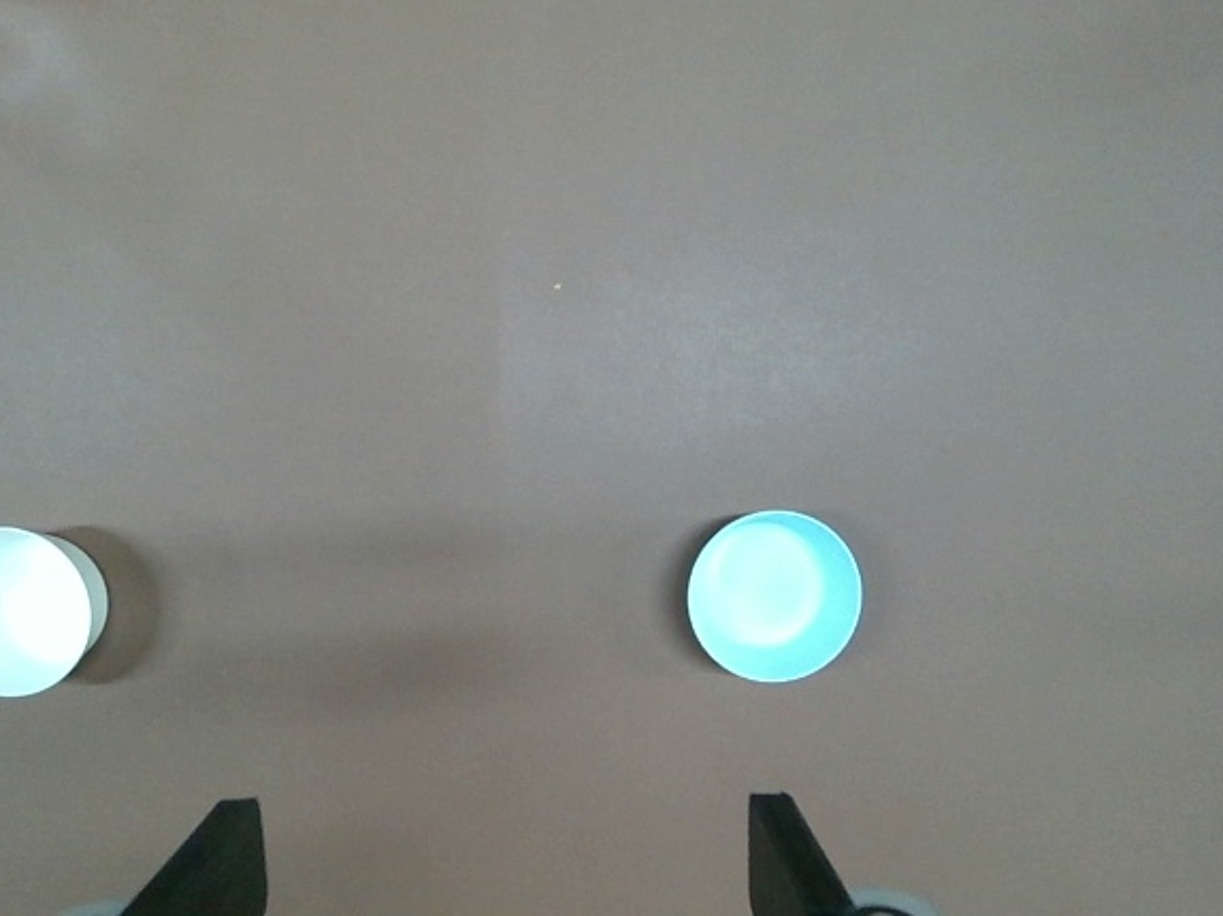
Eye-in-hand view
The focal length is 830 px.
teleop here, will the blue bowl @ 772,595 fit between the pads at 1.9 inches open? True or false?

false

Could you tell me how far apart the white bowl @ 5,608 and the blue bowl @ 772,595 really are (inches)? Leave out the unit.

21.5

